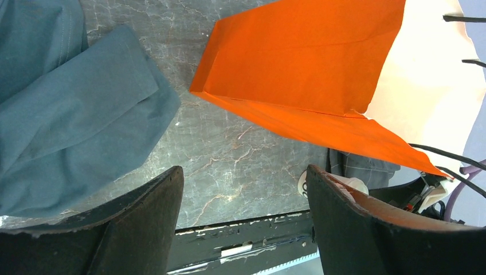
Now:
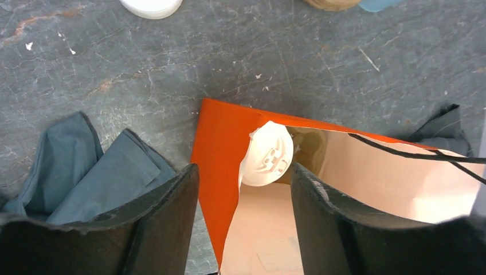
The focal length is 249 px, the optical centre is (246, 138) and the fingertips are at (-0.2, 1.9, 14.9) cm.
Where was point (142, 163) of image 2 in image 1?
[139, 73]
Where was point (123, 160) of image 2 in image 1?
[120, 59]
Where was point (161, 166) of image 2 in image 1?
[160, 83]
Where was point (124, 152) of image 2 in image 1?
[124, 48]
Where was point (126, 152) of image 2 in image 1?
[125, 49]
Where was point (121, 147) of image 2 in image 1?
[121, 41]
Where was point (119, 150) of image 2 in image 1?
[118, 43]
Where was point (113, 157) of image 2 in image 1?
[109, 49]
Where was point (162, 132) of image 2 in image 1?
[166, 44]
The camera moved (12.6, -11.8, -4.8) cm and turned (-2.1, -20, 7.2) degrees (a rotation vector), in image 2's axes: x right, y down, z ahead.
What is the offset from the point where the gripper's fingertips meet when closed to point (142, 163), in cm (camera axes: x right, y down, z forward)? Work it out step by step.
Match in image 1: (139, 73)
Lens distortion: small
With the camera's turn undone = (139, 73) rotated by (2.1, 20, -7.2) degrees = (224, 77)
Shift in y = 77 - 163 = -86 px
Pixels from centre = 77 - 138 = -61 px
Depth = (focal length * move down - pixels from centre * move ahead) / shift = (249 * (-11.8) - (-61) * (-4.8)) / (-86) = (-2938.2 - 292.8) / (-86) = -3231 / (-86) = 37.6 cm
Right of the camera = (x - centre x) * depth / focal length = (142 - 246) * 37.6 / 249 = -15.7 cm
Down from the camera = (y - centre y) * depth / focal length = (163 - 138) * 37.6 / 249 = 3.8 cm
From the fingertips = (right, down, depth) - fingertips = (-15.7, 3.8, 37.6) - (-0.2, 1.9, 14.9) = (-15.5, 1.9, 22.7) cm
Between the fingers? no
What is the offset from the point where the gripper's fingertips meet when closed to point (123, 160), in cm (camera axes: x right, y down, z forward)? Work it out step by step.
Match in image 1: (120, 59)
Lens distortion: small
With the camera's turn undone = (120, 59) rotated by (2.1, 20, -7.2) degrees = (207, 68)
Shift in y = 68 - 160 = -92 px
Pixels from centre = 68 - 138 = -70 px
Depth = (focal length * move down - pixels from centre * move ahead) / shift = (249 * (-11.8) - (-70) * (-4.8)) / (-92) = (-2938.2 - 336) / (-92) = -3274.2 / (-92) = 35.6 cm
Right of the camera: about -17.8 cm
Down from the camera: about 3.2 cm
From the fingertips = (right, down, depth) - fingertips = (-17.8, 3.2, 35.6) - (-0.2, 1.9, 14.9) = (-17.6, 1.3, 20.7) cm
Between the fingers? no
